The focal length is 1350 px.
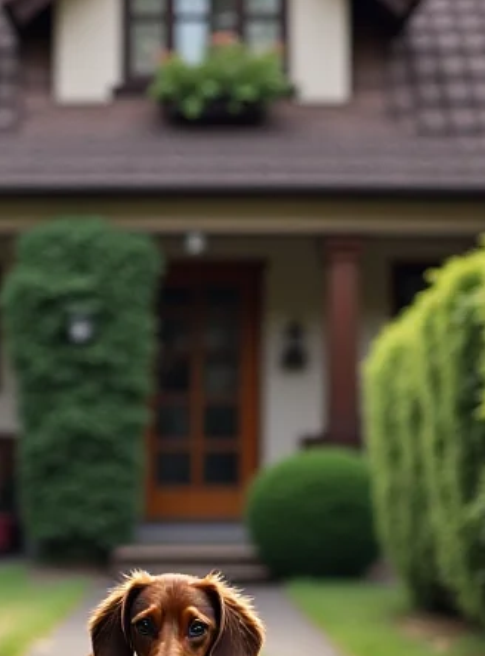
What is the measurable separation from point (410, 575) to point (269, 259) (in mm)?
6156

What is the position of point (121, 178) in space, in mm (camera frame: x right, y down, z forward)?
(-1281, -1587, 14373)

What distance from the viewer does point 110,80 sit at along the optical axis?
15.6 meters

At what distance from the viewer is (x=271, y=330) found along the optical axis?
52.0 feet

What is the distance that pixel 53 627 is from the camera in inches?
373

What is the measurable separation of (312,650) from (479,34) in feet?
33.5

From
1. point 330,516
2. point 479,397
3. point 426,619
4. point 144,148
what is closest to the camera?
point 479,397

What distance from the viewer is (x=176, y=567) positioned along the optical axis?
1293 centimetres

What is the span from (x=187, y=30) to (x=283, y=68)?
1197 mm

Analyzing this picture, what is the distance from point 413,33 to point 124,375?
5885 millimetres

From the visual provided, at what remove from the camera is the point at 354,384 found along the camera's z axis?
1421 cm

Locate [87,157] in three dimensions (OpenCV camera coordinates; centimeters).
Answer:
(-167, -184, 1462)

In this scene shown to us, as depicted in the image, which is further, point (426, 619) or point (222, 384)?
point (222, 384)

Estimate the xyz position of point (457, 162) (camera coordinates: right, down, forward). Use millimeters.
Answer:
(2316, -1784, 14769)

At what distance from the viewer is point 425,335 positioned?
30.5 ft

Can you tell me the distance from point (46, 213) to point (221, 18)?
10.3 feet

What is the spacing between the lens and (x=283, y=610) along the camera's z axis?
1063 cm

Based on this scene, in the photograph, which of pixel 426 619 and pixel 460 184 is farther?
pixel 460 184

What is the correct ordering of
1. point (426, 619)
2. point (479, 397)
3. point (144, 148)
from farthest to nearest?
1. point (144, 148)
2. point (426, 619)
3. point (479, 397)

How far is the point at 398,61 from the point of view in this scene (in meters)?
16.2

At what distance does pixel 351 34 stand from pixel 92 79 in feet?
10.2

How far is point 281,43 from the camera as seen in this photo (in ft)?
51.6

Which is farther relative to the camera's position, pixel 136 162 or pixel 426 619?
pixel 136 162
